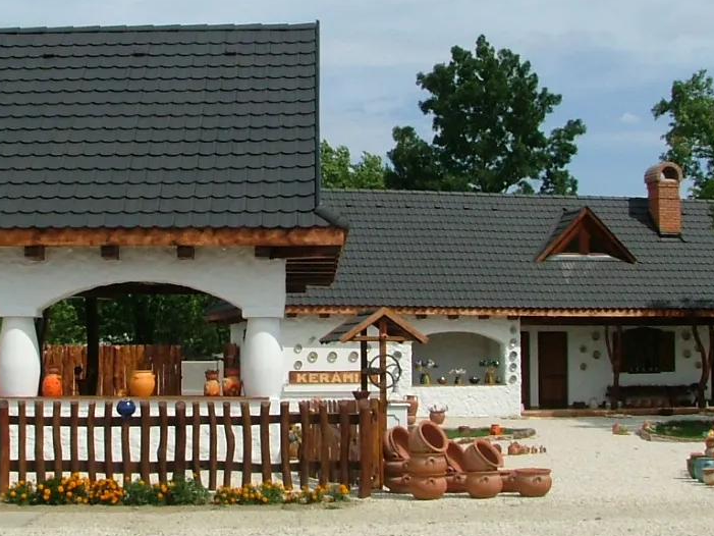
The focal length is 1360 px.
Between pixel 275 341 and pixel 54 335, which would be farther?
pixel 54 335

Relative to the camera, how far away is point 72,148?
17220mm

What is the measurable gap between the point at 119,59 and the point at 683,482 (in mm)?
9569

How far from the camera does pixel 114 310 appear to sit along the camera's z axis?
157 ft

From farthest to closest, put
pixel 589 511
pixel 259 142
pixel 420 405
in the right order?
pixel 420 405 → pixel 259 142 → pixel 589 511

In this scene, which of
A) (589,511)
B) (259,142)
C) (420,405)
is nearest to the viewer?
(589,511)

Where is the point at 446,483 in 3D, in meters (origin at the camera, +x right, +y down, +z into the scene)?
(0.98, 2.37, 15.10)

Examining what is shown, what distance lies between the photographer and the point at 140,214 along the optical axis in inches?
621

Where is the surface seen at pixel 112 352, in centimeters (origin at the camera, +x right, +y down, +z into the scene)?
(-639, 220, 3534)

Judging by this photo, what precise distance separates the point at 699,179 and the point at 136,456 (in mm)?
45171

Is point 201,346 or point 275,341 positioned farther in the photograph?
point 201,346

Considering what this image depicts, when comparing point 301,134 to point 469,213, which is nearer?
point 301,134

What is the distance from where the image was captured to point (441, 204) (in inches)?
1487

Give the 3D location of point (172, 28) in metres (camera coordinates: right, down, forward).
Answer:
(-2.70, -3.52, 19.66)

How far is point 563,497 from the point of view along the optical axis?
614 inches

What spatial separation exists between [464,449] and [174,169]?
195 inches

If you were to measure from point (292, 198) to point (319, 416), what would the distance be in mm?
2776

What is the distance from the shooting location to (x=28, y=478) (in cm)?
1512

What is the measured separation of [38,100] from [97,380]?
662 centimetres

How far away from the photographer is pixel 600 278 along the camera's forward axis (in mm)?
35208

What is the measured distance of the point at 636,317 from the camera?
1340 inches

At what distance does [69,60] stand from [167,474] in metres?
6.98

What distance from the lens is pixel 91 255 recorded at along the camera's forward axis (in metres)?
16.1
